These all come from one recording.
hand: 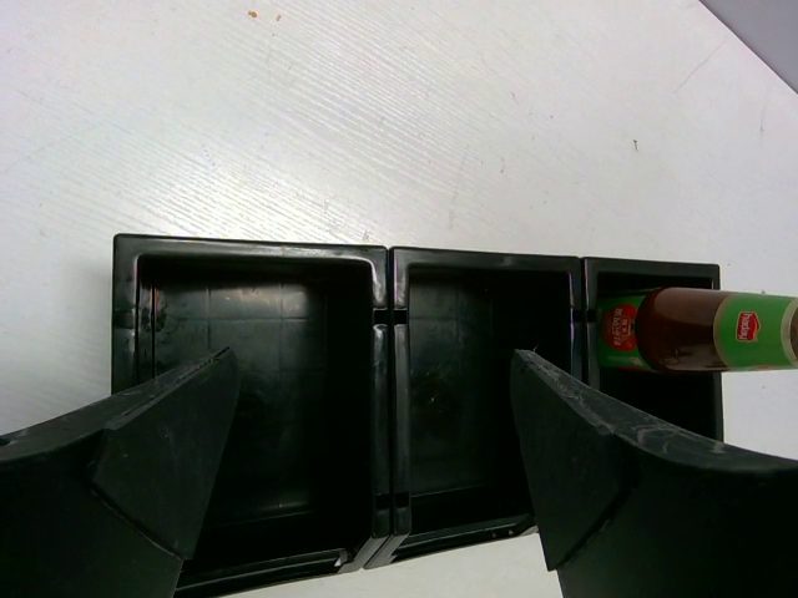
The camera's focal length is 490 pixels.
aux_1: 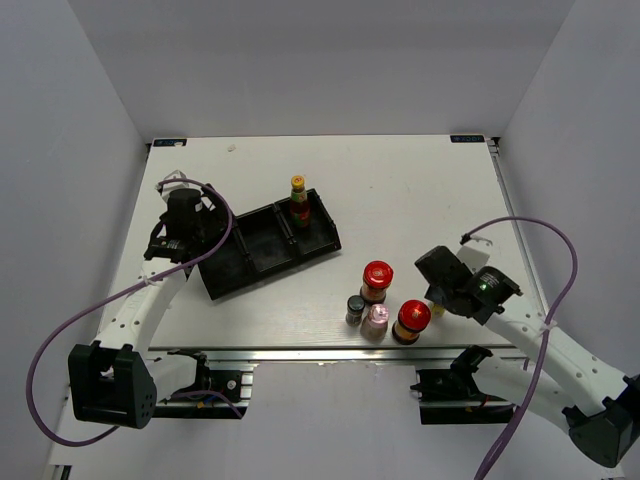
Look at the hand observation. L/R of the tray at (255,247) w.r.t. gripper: left
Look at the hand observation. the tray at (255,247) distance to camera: 213 millimeters
